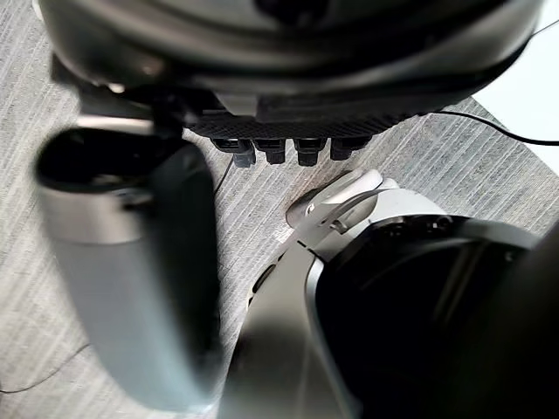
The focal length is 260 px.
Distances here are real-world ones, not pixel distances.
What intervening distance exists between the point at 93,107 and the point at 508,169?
85.5cm

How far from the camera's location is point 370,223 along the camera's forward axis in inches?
6.29

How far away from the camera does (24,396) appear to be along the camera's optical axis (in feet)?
2.52

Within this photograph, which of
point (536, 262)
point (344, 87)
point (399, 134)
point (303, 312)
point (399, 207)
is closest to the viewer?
point (344, 87)

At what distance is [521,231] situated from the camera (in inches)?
4.17

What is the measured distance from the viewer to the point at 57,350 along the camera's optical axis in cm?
74.1

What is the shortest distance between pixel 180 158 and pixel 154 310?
0.03m

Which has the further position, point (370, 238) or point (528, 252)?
point (370, 238)

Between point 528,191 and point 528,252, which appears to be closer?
point 528,252

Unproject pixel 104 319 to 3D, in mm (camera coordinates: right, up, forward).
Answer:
(-34, -20, 48)

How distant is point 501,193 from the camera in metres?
0.67

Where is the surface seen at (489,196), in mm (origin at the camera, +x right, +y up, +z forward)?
(518, 44, 667)

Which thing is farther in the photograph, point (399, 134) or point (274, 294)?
point (399, 134)

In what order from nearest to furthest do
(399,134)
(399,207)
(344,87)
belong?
(344,87) < (399,207) < (399,134)

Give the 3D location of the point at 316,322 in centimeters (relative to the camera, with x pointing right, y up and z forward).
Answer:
(1.1, -3.9, 9.5)

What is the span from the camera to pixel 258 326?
0.357 ft

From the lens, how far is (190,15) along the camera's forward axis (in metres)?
0.04

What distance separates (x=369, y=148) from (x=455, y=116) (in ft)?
0.72

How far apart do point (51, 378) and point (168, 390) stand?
3.503 feet

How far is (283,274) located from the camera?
13.3 cm

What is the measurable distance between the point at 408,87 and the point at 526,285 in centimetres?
6.4

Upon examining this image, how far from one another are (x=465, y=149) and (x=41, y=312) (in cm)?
120.8

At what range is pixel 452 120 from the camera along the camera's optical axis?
2.074ft
